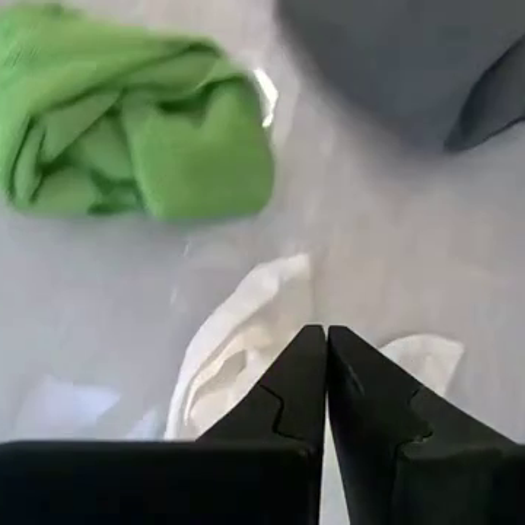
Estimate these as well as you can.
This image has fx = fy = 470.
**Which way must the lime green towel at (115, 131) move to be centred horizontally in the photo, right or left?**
right

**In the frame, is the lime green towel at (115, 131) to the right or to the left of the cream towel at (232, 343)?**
left

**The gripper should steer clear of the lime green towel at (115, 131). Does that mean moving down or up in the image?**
down

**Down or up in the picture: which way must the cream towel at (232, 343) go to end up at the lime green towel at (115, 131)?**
up

